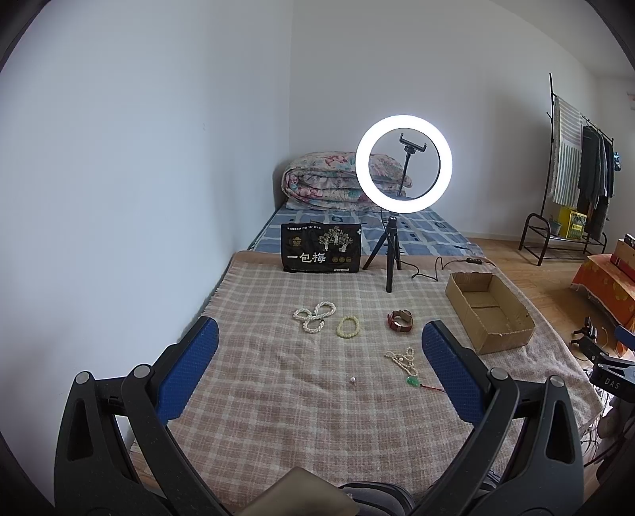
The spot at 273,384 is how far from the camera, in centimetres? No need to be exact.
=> approximately 38 cm
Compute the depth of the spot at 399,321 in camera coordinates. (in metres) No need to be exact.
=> approximately 0.53 m
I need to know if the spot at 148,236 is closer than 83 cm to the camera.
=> yes
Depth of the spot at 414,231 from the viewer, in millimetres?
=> approximately 1128 mm
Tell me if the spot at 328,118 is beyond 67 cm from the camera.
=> yes
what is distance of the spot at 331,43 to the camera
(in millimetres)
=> approximately 1315 mm
